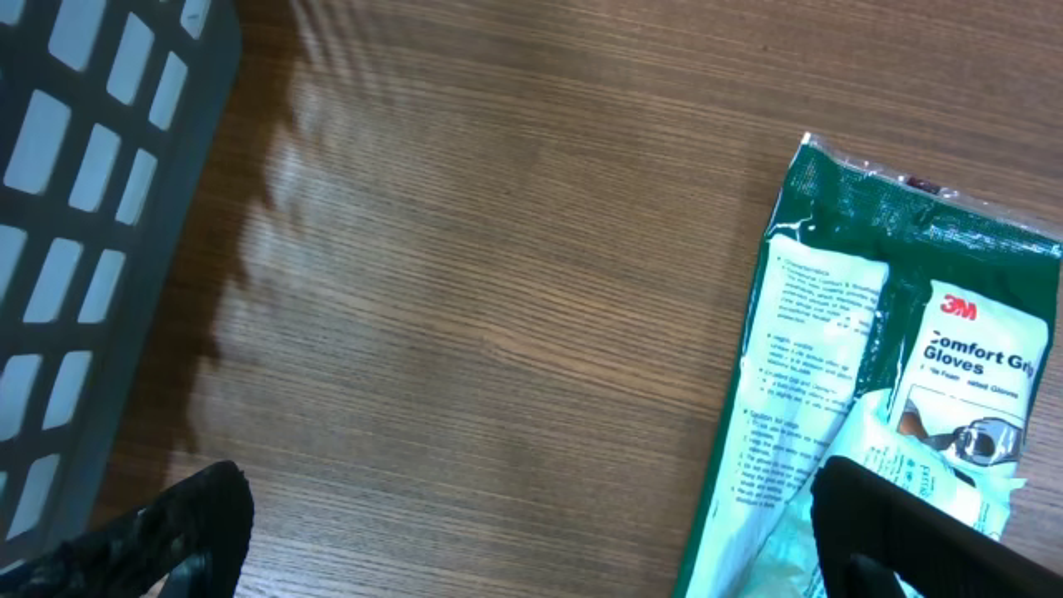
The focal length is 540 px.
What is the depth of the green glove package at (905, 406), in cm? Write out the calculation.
True size ≈ 12.9 cm
Edges: (736, 364), (1023, 436)
Size in pixels = √((1023 − 736)² + (436 − 364)²) = 296 px
Distance = focal length × true size ÷ size in pixels = 540 × 12.9 ÷ 296 = 23.5 cm
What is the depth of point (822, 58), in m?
0.26
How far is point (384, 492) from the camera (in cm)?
23.5
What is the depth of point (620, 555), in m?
0.23
